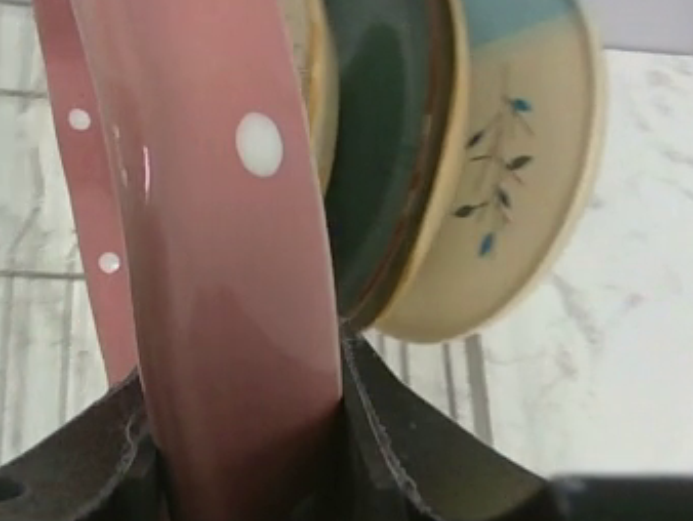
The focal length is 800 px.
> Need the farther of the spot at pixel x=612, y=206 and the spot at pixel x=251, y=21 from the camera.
the spot at pixel x=612, y=206
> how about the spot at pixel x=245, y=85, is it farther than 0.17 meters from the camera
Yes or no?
no
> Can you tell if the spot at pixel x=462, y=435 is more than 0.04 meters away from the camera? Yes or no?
yes
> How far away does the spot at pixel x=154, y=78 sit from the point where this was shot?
0.089 meters
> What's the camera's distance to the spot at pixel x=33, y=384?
0.423 meters
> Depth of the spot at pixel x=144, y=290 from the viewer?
0.093 meters
